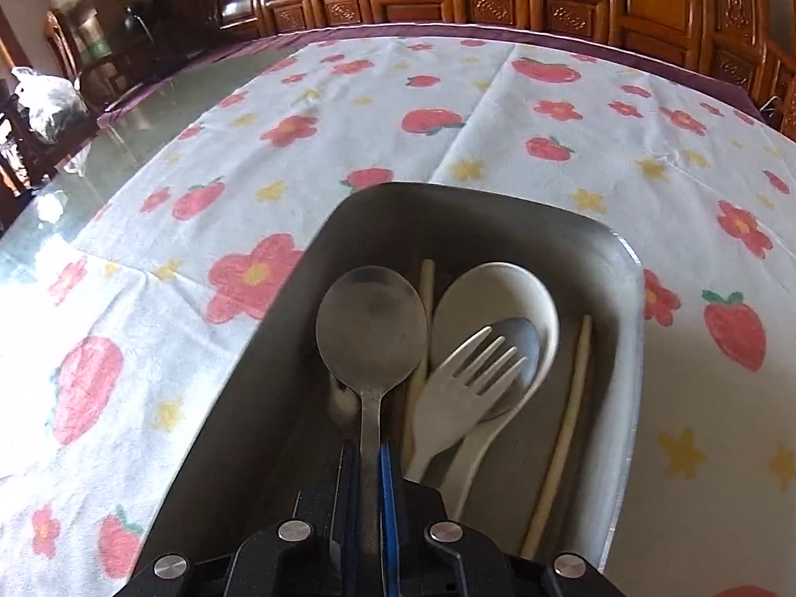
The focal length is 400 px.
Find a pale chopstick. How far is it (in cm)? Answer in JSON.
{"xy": [572, 414], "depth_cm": 14.3}
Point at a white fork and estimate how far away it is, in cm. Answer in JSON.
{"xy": [462, 386], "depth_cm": 14.0}
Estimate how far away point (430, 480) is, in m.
0.14
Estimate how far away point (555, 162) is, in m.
0.23
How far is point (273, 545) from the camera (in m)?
0.07
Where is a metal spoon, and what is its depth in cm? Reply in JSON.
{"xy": [371, 328], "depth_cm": 14.5}
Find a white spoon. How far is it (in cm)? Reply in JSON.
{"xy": [500, 296], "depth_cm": 14.7}
